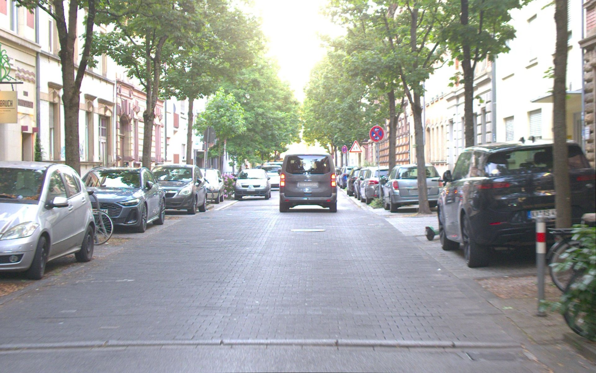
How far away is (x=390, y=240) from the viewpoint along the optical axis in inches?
855

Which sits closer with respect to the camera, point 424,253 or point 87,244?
point 87,244

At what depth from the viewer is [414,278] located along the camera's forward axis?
1490 centimetres

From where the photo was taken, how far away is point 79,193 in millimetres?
16210

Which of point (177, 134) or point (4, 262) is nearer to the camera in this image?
point (4, 262)

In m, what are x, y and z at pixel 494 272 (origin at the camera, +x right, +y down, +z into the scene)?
(2.82, 1.26, 15.11)

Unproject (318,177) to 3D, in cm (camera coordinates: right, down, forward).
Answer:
(69, -14, 3325)

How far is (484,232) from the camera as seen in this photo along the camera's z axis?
48.4 feet

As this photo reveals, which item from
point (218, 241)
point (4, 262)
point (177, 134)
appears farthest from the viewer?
point (177, 134)

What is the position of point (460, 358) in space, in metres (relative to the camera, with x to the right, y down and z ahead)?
(1.39, 1.47, 9.00)

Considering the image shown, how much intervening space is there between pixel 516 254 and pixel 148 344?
738 cm

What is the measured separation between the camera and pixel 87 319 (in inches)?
444

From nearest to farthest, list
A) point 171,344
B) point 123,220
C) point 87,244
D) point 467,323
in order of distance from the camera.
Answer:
point 171,344 < point 467,323 < point 87,244 < point 123,220

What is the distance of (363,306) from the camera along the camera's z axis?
1196 centimetres

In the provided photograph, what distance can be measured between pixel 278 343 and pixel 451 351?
1.58 m

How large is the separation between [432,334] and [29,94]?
2258 cm

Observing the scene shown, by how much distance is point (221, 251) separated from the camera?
1929 cm

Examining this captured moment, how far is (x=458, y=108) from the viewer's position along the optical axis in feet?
166

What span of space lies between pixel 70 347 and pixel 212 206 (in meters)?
26.2

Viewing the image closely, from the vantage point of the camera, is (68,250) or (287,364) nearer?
(287,364)

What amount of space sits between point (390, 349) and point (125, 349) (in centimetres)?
232

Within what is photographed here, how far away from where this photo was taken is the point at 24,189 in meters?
15.2

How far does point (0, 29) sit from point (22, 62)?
2.30m
